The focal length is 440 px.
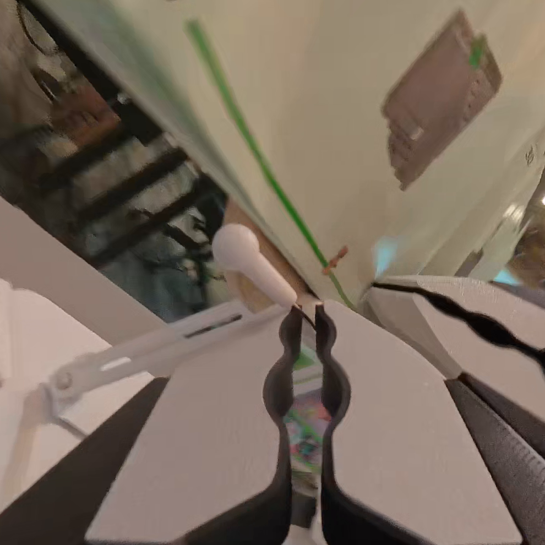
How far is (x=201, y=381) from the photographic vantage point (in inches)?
3.65

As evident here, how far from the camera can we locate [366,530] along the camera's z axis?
6.2 centimetres

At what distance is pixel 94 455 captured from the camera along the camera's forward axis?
7.5 cm

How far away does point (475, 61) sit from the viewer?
0.551 ft

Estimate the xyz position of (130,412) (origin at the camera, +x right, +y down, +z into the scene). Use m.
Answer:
(-0.027, 0.027, 0.084)

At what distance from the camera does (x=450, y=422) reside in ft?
0.257

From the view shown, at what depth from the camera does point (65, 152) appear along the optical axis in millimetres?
2245

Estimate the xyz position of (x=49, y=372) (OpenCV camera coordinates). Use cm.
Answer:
(-13.3, 6.4, 27.4)

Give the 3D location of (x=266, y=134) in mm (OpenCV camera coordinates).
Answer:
(-1, -34, 123)

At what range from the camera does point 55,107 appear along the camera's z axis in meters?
2.456

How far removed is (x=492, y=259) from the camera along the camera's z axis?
33.8 cm

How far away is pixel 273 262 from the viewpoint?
0.152m
